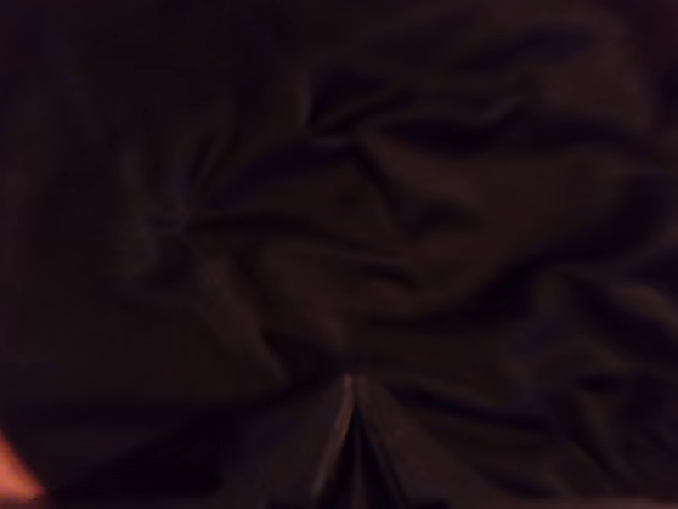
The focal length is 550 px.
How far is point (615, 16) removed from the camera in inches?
12.21

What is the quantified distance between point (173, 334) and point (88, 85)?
0.11 meters

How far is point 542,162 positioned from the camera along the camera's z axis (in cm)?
28.3

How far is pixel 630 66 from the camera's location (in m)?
0.31

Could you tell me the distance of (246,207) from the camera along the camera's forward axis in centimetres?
23.4

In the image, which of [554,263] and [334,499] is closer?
[334,499]

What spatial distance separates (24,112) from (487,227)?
20.4 centimetres

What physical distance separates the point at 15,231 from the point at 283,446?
16.3 cm

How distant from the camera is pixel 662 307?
270 millimetres

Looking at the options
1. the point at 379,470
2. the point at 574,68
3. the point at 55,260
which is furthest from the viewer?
the point at 574,68

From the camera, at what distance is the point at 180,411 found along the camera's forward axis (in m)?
0.20

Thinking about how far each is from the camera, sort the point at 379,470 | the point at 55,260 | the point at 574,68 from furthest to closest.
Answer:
1. the point at 574,68
2. the point at 55,260
3. the point at 379,470

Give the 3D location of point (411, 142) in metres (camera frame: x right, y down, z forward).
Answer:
(0.034, -0.053, 0.263)

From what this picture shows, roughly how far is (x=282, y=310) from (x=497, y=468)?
0.11 meters

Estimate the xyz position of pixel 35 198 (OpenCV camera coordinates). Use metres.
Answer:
(-0.116, -0.021, 0.213)

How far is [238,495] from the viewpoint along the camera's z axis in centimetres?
7.6

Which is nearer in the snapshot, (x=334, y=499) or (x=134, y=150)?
(x=334, y=499)

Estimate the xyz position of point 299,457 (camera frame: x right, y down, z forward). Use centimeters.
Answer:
(-0.7, 3.4, 9.0)

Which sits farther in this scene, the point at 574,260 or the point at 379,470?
the point at 574,260

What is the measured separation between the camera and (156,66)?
23.9 cm

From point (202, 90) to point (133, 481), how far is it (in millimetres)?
160

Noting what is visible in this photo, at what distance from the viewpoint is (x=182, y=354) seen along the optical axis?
0.21 metres

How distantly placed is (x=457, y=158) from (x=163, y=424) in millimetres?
178
